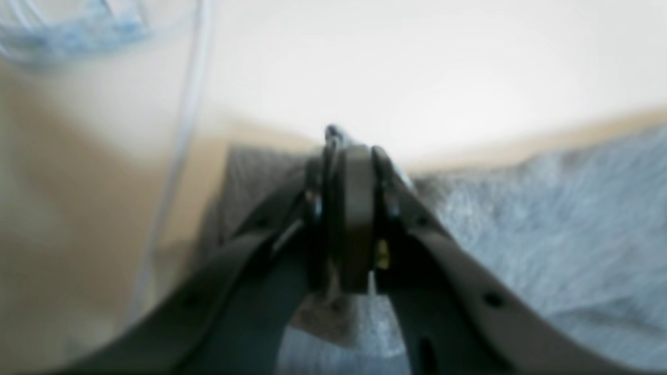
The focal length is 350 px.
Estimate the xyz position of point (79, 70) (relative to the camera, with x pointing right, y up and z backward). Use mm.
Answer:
(-131, 61, -183)

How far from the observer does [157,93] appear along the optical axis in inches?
7.14

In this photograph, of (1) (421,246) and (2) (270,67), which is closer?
(1) (421,246)

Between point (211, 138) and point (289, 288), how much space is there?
0.12 m

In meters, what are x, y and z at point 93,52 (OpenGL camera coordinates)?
(-0.123, 0.070, -0.182)

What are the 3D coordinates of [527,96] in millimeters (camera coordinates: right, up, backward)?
(97, 45, -170)

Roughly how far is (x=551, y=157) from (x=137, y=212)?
0.21 meters

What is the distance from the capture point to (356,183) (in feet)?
0.33

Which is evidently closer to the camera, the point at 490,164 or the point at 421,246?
the point at 421,246

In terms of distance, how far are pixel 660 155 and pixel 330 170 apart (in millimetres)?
164

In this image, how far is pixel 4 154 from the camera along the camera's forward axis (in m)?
0.19

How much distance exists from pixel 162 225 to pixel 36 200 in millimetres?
69

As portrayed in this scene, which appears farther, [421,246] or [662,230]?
[662,230]

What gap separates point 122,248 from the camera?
18.6 cm

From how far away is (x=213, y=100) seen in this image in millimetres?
180

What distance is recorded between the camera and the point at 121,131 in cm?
18.3

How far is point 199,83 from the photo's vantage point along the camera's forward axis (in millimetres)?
180

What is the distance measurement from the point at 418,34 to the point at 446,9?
18mm

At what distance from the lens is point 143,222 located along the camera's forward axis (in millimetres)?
185

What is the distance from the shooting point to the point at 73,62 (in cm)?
18.3
